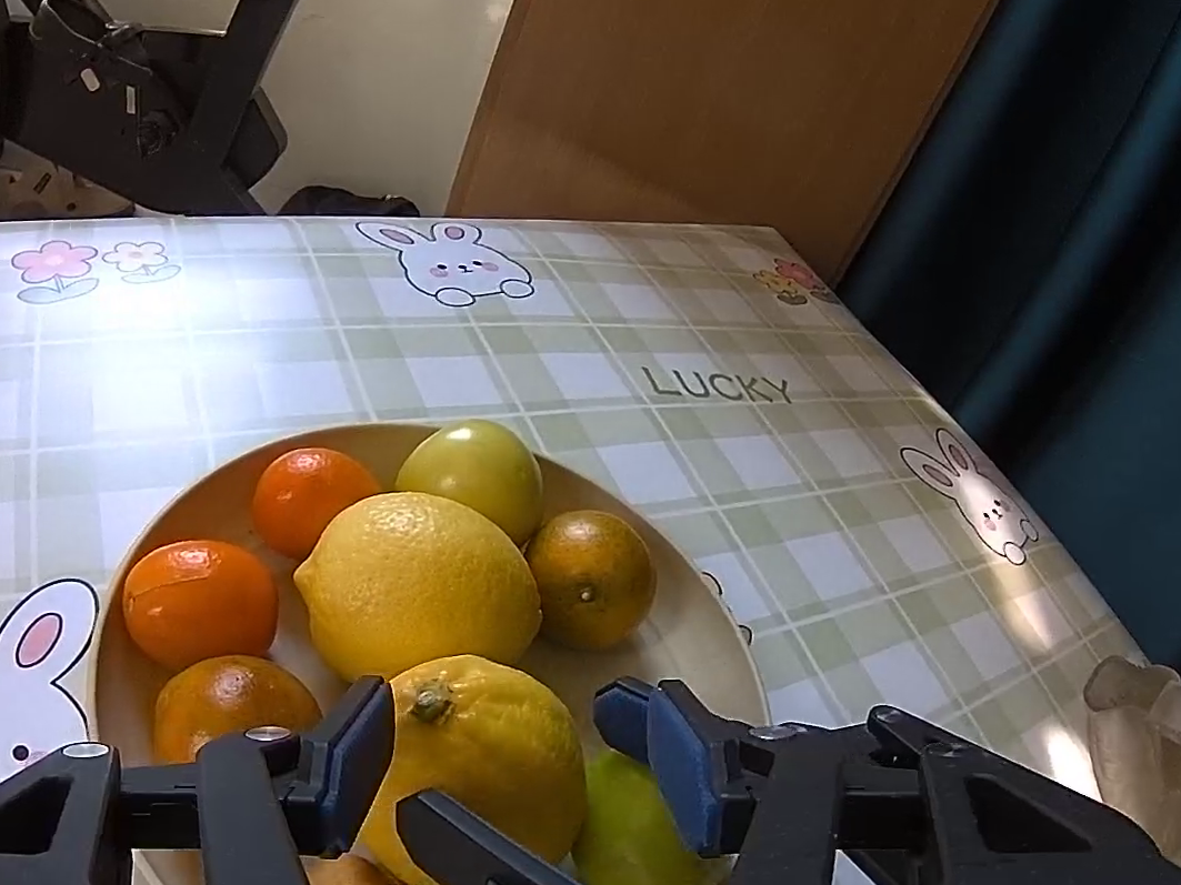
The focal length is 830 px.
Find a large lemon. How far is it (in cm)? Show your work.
Position in the image: (412, 580)
Edges: (302, 596), (528, 567)
Span in the image = sqrt((528 - 302)^2 + (596 - 567)^2) = 228 px
True span ≈ 5.8 cm
Distance = focal length * true span / span in the image = 830 * 5.8 / 228 = 21.1 cm
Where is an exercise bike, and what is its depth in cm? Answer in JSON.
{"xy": [166, 118], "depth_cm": 82.5}
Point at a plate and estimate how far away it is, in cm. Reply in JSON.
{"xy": [690, 640], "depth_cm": 25.9}
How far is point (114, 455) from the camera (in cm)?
25.9
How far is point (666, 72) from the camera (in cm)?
50.5
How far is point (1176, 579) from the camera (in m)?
0.375
